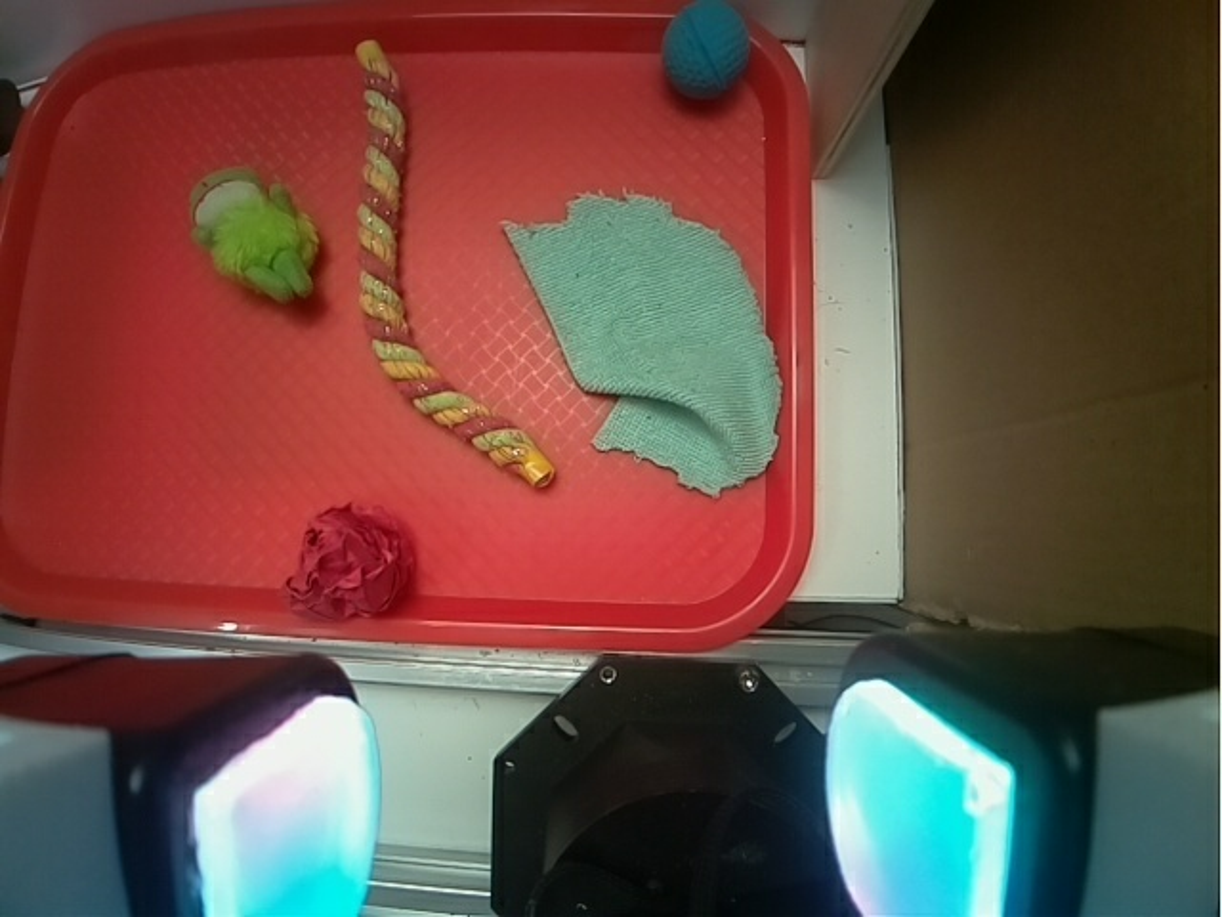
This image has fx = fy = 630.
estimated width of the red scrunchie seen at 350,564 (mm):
46
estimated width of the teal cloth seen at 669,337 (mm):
91
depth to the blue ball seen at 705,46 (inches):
10.8
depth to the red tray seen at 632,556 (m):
0.283
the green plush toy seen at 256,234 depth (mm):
267
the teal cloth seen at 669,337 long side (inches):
5.8
